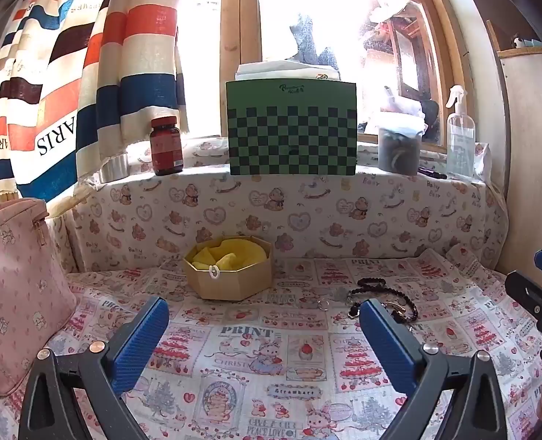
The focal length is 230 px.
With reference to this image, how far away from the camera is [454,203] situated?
0.317 meters

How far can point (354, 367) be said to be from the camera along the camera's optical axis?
161 mm

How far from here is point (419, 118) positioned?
0.296 metres

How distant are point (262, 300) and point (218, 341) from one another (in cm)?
7.9

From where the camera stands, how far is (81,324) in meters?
0.195

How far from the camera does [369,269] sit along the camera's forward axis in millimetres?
331

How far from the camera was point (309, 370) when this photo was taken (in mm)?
164

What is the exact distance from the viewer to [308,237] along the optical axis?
0.358m

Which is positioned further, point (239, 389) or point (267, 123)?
point (267, 123)

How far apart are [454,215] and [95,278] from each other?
26.78 inches

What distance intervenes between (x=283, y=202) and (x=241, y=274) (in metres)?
0.135

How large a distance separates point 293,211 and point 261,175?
73 mm

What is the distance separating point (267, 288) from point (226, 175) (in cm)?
17.4

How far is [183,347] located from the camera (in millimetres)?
176

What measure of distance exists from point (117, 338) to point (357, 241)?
35.7cm

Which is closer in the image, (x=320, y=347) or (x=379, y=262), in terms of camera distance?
(x=320, y=347)

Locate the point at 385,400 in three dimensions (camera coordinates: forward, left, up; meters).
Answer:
(0.122, -0.096, -0.144)

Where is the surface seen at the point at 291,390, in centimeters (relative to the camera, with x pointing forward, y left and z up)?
(14.3, -1.8, -13.6)

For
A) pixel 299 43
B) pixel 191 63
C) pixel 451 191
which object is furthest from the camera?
pixel 299 43

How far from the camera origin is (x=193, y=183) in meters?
0.333

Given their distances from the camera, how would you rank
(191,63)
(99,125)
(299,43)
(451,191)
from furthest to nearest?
(299,43) → (191,63) → (451,191) → (99,125)

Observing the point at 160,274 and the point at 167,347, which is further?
the point at 160,274

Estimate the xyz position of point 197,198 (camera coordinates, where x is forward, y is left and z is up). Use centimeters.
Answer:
(34.0, 11.4, 3.4)
